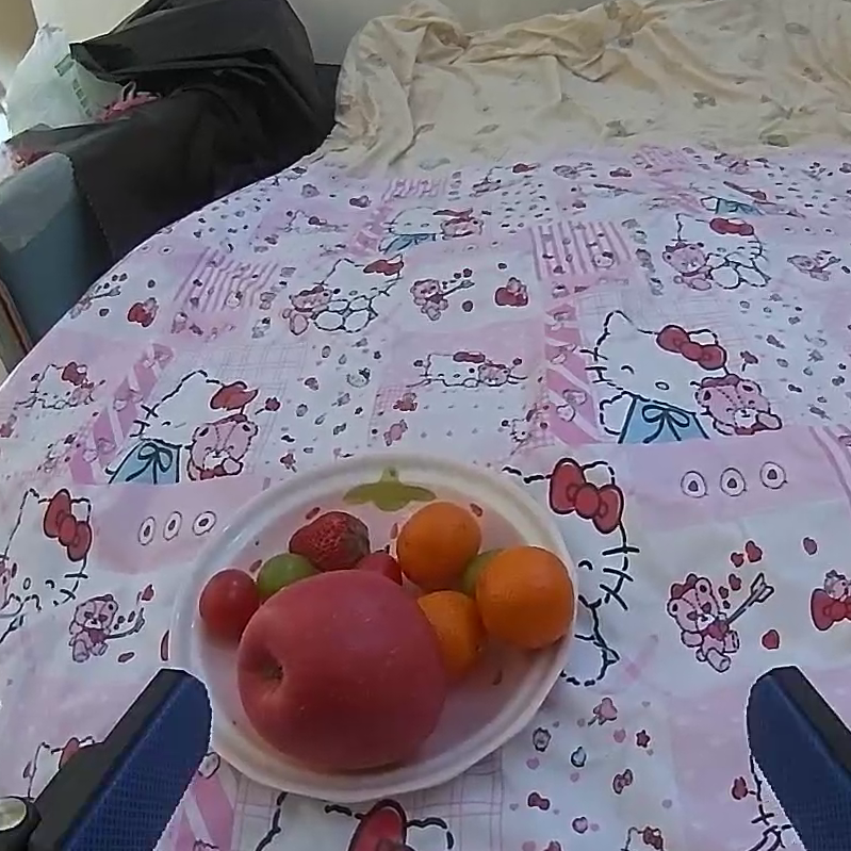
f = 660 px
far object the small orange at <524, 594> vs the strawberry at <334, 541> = the strawberry
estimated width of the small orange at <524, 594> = 4.0cm
